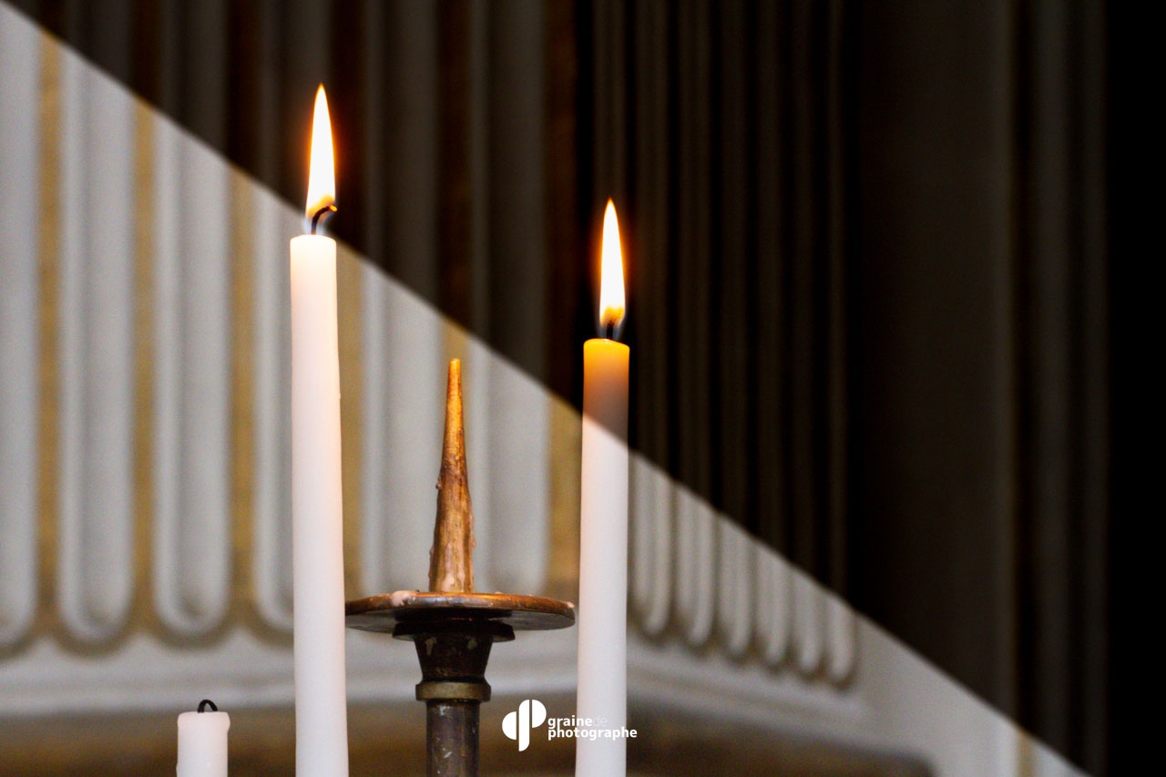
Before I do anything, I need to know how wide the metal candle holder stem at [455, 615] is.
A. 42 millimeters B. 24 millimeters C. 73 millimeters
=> C
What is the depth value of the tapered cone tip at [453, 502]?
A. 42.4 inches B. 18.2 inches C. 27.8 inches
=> C
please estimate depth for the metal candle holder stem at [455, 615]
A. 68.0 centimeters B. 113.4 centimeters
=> A
